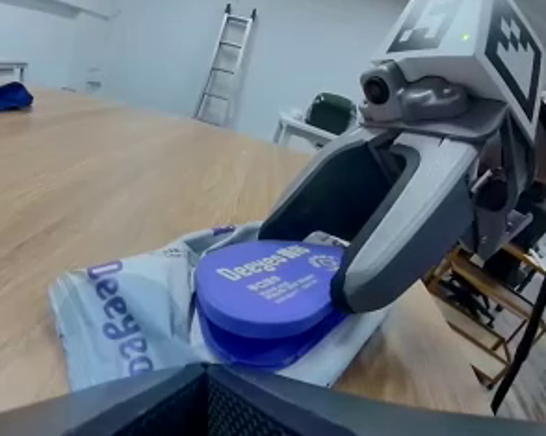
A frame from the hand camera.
Judging by eye, the pack at pixel <121, 318> is 0.10 meters from the camera.
Judging by eye, the spot at <333, 60> is 3.60 meters from the camera.
Judging by eye, the spot at <8, 299> is 0.09 meters from the camera.
Judging by eye, the spot at <138, 23> is 3.23 meters from the camera.
Judging by eye, the spot at <216, 88> is 3.63 meters from the camera.
Judging by eye, the spot at <426, 401> is 0.15 meters from the camera.
Measured from the camera, the spot at <340, 6> is 3.32 meters away.
Seen from the camera, the spot at <249, 86> lies at a depth of 3.68 meters.
